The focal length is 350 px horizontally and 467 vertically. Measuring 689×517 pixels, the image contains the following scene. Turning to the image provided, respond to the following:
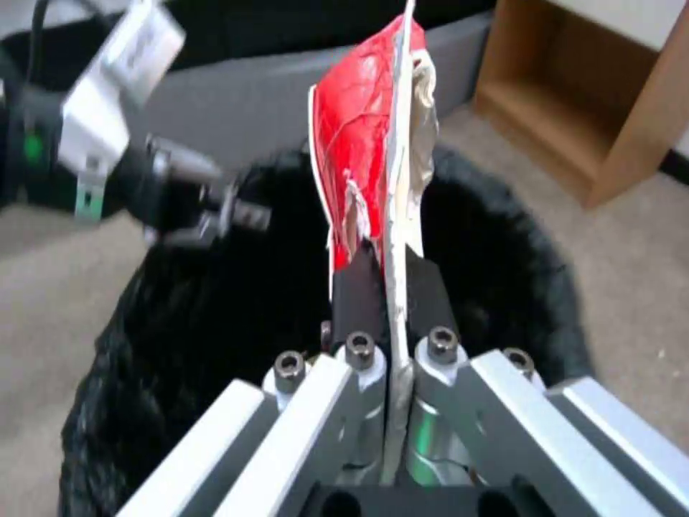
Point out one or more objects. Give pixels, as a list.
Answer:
- wrapper (359, 143)
- bin (496, 238)

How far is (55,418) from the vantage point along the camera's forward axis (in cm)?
52.1

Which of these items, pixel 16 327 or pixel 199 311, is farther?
pixel 16 327

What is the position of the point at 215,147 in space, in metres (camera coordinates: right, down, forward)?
(-0.283, -0.183, 0.762)

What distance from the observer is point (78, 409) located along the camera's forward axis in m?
0.193

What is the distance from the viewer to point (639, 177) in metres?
0.869

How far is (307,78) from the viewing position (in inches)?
29.42

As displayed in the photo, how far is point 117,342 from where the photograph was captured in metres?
0.213

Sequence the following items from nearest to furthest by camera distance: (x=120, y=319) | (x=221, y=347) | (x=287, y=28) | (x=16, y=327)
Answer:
(x=120, y=319)
(x=221, y=347)
(x=16, y=327)
(x=287, y=28)

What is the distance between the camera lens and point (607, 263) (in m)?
0.724

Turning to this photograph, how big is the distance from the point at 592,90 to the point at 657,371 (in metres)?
0.686

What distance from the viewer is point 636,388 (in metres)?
0.568

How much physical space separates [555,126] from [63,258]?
3.751 feet

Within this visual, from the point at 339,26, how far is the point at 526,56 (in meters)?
0.604

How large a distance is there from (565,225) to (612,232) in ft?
0.340

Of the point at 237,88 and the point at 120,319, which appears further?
the point at 237,88

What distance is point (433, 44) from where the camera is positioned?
871 millimetres

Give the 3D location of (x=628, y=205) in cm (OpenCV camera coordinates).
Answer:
(68.2, -9.8, 83.7)
